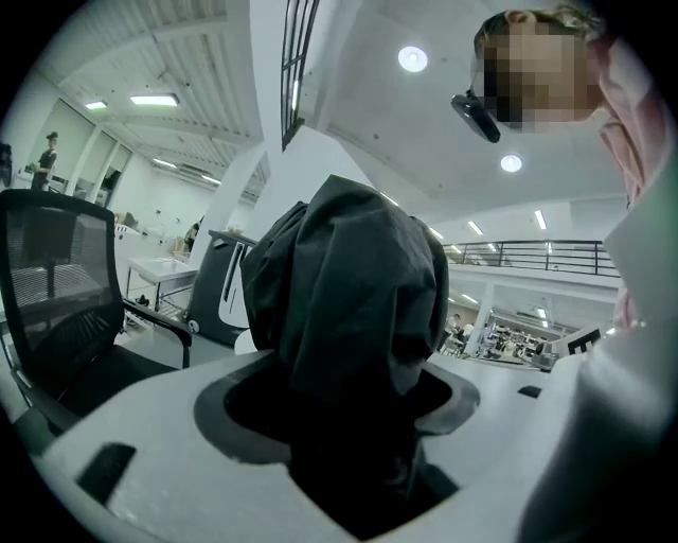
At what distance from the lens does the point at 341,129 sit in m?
4.870

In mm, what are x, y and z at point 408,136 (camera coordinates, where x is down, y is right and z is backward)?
(-4368, 2234, -4060)

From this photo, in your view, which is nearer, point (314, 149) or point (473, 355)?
point (314, 149)

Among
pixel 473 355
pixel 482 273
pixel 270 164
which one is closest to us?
pixel 270 164

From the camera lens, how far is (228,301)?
129.7 cm

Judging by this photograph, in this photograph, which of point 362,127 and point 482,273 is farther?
point 362,127

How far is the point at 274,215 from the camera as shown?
2.668m

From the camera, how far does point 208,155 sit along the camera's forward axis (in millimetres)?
2676

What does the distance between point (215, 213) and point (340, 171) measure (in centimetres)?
246.0

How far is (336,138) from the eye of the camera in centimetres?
539.3

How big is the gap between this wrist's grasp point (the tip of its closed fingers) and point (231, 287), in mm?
1563

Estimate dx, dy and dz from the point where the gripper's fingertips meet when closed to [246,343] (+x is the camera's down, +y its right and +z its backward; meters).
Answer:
(0.250, -0.397, -0.470)

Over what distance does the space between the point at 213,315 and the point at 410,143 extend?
6.685 meters

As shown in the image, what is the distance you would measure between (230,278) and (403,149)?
6463 mm

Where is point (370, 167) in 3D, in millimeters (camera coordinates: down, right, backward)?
(-4616, 1365, -6346)

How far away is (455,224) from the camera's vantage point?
681.3 centimetres

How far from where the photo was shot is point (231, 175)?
1598mm

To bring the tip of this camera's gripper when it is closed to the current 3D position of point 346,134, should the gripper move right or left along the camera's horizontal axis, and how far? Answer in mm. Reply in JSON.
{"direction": "right", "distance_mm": 271}

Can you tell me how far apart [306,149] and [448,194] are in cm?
611.9

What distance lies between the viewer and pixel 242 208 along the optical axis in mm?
4433

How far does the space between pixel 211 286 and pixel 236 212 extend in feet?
13.854

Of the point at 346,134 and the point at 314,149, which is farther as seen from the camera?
the point at 346,134

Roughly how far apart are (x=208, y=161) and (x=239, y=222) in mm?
1999

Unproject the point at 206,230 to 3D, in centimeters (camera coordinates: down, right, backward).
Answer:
(-46.7, -156.3, -152.8)

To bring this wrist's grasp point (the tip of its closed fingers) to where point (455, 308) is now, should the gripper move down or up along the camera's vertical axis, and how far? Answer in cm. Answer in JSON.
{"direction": "down", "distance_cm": 175.3}

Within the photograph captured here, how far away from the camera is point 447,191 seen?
5.569m

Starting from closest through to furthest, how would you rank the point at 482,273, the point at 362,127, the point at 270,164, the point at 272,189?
the point at 270,164 < the point at 272,189 < the point at 482,273 < the point at 362,127
